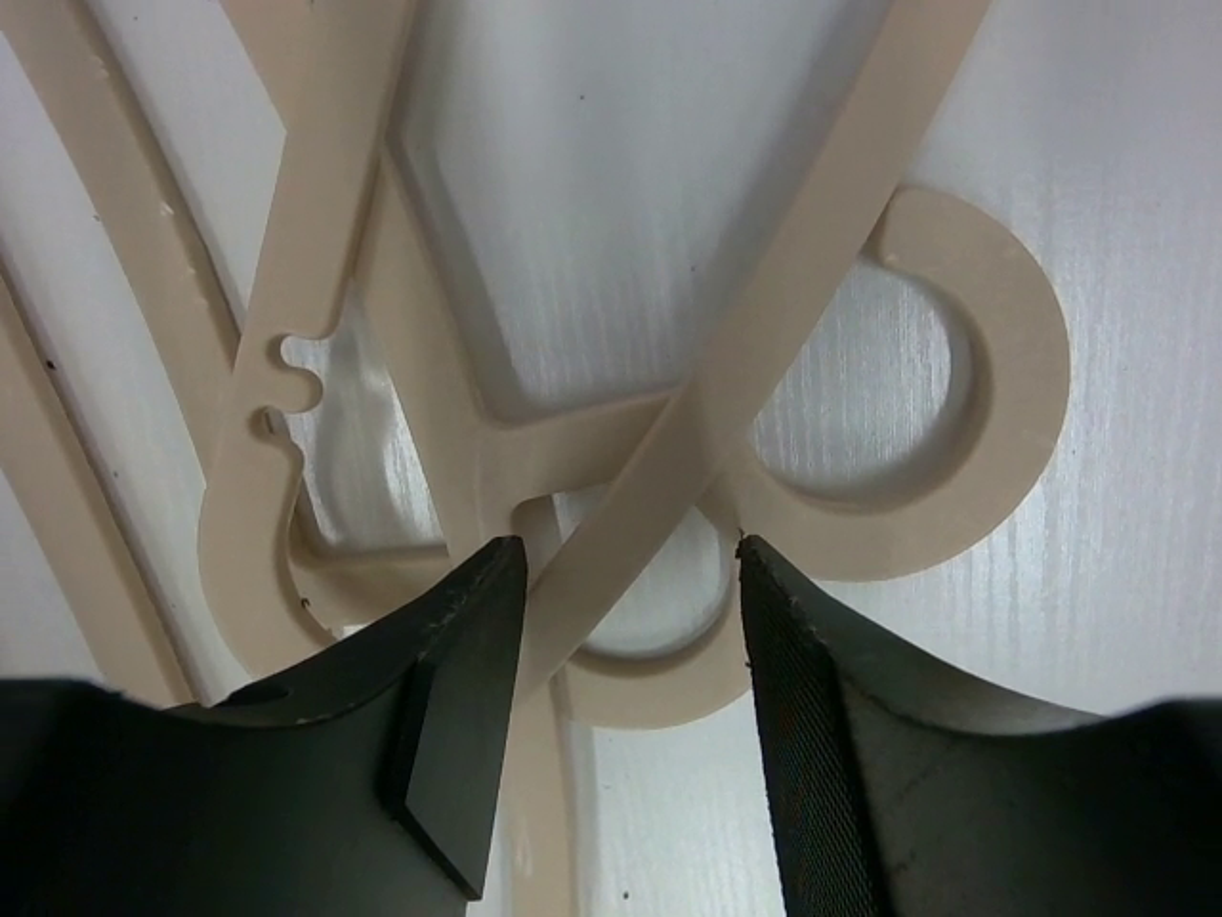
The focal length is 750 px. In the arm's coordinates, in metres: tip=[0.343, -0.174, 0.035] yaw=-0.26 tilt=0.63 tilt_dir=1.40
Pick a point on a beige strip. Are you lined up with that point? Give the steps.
Beige strip: pixel (58, 488)
Going straight down, the gripper lands at: (628, 542)
Error right in the picture ≈ -0.134 m
Error up in the picture ≈ 0.008 m
Picture right, in the arm's axes = (cos(yaw), sin(yaw)) = (cos(-0.26), sin(-0.26)) = (0.966, -0.257)
Picture up, in the arm's axes = (-sin(yaw), cos(yaw)) = (0.257, 0.966)
Move = error right · picture right + error up · picture up = -0.134 · (0.966, -0.257) + 0.008 · (0.257, 0.966) = (-0.127, 0.042) m
Target = tip + move = (0.343, -0.174) + (-0.127, 0.042) = (0.216, -0.132) m
Length of the move = √((-0.127)² + 0.042²) = 0.134 m
Lined up (within 0.02 m)? 0.134 ≥ 0.02, so no
